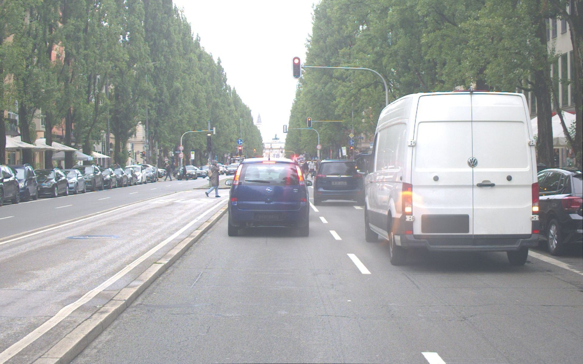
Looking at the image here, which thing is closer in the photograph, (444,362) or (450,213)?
(444,362)

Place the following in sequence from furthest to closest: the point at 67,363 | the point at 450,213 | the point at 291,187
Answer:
the point at 291,187 → the point at 450,213 → the point at 67,363

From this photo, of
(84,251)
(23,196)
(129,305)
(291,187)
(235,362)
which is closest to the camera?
(235,362)

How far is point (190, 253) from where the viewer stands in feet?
54.6

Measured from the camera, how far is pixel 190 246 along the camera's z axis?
17.6m

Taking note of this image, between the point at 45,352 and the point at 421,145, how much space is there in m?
7.61

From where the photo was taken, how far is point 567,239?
1673cm

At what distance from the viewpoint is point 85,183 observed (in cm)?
5730

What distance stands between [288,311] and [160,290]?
6.95 feet

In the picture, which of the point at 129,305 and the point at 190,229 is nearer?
the point at 129,305

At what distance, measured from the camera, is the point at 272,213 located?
20.8m

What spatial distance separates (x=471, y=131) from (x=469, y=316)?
4311 mm

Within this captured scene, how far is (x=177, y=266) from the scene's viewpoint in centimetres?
1470

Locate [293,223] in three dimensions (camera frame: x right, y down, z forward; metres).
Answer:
(0.08, 0.93, 21.47)

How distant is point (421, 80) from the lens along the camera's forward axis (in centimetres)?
6629

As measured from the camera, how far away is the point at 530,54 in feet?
106

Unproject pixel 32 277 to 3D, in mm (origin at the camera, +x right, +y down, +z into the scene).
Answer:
(-3119, 1199, 12618)

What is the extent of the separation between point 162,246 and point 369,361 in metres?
9.78

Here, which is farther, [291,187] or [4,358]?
[291,187]

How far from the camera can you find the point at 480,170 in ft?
46.7

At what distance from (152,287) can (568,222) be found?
7580 mm

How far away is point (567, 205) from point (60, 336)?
34.0 feet

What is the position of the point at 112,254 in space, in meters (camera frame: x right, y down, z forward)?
(-2.75, 1.17, 16.17)
